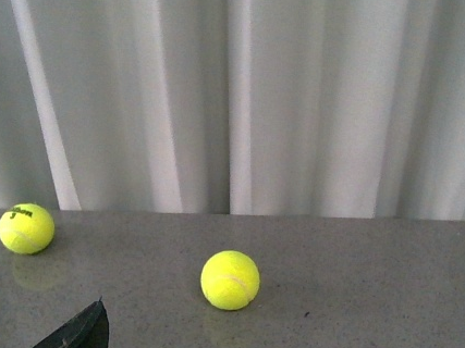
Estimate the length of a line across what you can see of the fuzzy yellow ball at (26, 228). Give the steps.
True size ≈ 6.8 cm
Edges: (26, 203), (26, 253)
Apparent size = 253 - 203 = 50 px
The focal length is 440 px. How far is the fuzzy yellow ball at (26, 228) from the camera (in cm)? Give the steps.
Distance from the camera = focal length × true size / apparent size = 440 × 6.8 / 50 = 59.8 cm
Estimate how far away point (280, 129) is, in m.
0.64
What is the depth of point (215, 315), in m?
0.49
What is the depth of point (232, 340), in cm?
46.1
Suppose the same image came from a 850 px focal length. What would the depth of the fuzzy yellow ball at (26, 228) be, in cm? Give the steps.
Distance from the camera = focal length × true size / apparent size = 850 × 6.8 / 50 = 115.6 cm
